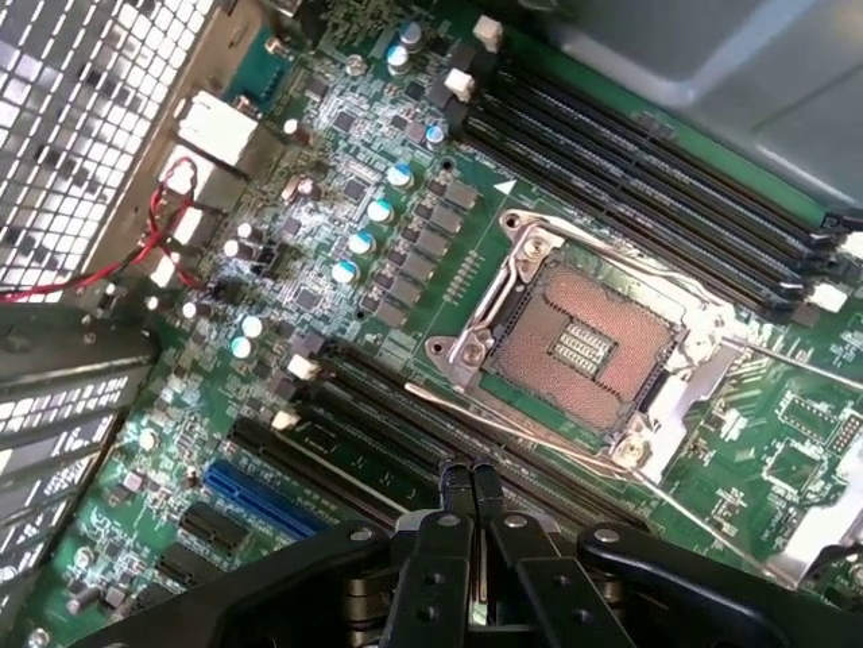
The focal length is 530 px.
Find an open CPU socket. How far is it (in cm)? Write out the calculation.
Location: (583, 338)
Edge pixels: (485, 291), (706, 399)
Size in the image = √((706 - 485)² + (399 - 291)²) = 246 px
Actual size ≈ 8.7 cm
Distance from the camera = focal length · actual size / size in the image = 530 · 8.7 / 246 = 18.7 cm
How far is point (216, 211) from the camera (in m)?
0.204
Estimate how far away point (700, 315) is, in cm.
19.7
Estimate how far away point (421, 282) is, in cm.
20.4
